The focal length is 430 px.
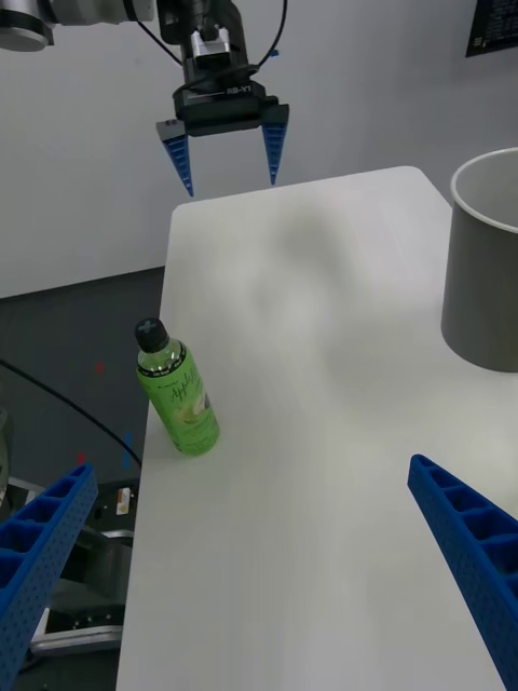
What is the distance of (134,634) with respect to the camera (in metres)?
0.39

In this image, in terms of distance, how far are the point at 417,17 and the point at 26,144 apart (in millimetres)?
1525

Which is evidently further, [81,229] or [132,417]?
[81,229]

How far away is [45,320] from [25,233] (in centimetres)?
39.2

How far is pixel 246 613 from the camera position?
397 mm

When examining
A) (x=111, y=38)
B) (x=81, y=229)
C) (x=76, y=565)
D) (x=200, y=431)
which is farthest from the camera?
(x=81, y=229)

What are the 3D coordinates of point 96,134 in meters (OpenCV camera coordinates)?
(-0.604, -0.820, 1.607)

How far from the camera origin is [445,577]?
40.6 centimetres

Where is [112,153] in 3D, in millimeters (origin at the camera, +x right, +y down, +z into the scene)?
(-561, -772, 1666)

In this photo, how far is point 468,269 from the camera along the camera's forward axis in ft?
1.62

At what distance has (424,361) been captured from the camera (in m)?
0.59

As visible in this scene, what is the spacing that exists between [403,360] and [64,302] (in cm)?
180.2

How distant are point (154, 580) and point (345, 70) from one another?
1814 mm

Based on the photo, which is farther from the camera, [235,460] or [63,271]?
[63,271]

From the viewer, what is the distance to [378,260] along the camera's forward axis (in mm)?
738

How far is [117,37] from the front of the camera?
1.38 meters

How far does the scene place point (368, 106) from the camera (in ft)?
5.65

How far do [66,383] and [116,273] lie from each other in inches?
25.97

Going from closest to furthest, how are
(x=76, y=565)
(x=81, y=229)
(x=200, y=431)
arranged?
1. (x=200, y=431)
2. (x=76, y=565)
3. (x=81, y=229)

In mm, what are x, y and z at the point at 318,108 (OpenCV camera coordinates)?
(259, -969, 1696)

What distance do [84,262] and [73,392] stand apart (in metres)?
0.71

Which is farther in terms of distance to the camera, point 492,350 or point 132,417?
point 132,417

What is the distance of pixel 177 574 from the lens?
1.391ft
